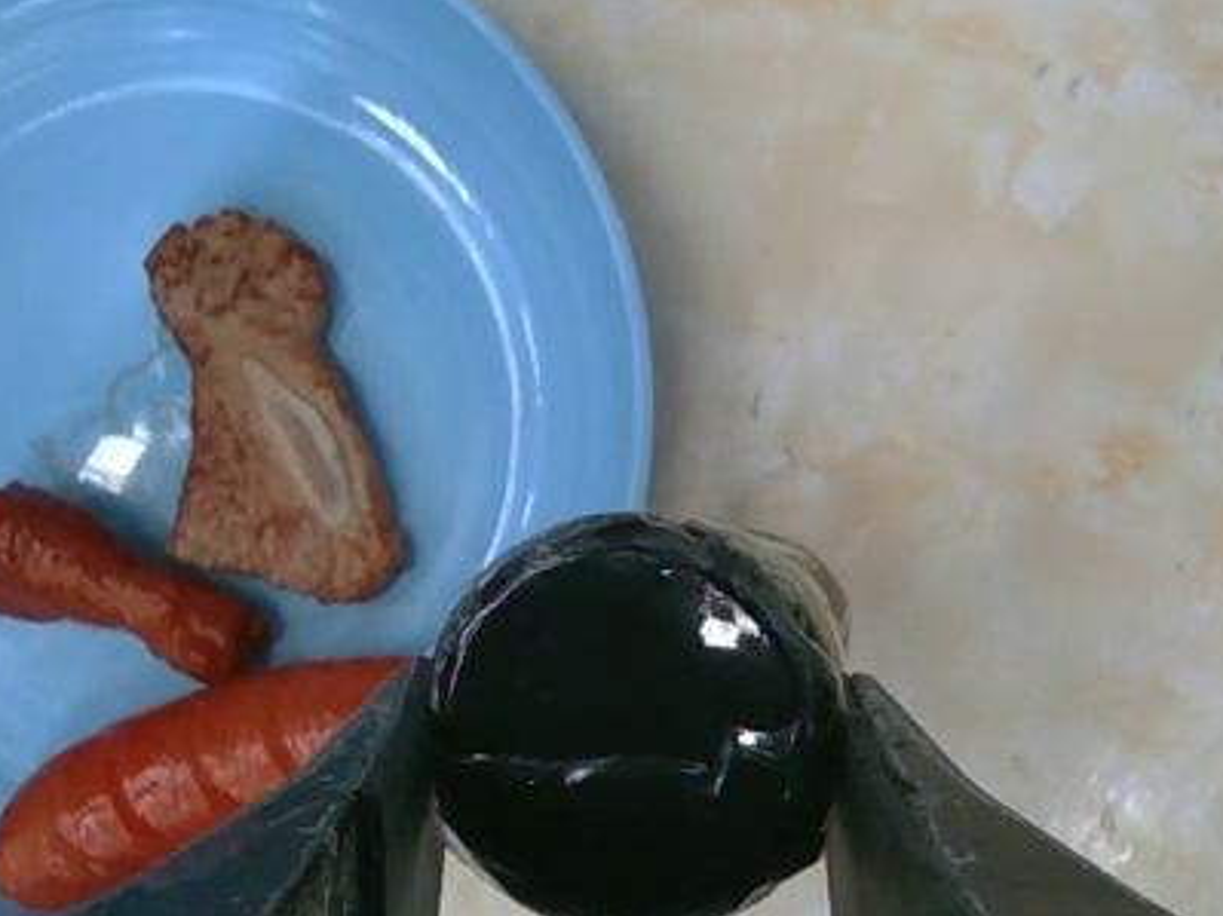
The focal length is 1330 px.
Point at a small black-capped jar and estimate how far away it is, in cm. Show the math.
Position in the image: (639, 647)
Opposite edges: (433, 726), (844, 726)
Apparent size = 844 - 433 = 411 px
Physical size ≈ 4.0 cm
Depth = focal length * physical size / apparent size = 1330 * 4.0 / 411 = 12.9 cm
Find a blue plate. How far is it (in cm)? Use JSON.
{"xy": [124, 56], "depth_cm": 25.9}
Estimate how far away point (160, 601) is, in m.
0.246
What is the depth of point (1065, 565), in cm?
25.6
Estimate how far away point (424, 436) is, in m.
0.259
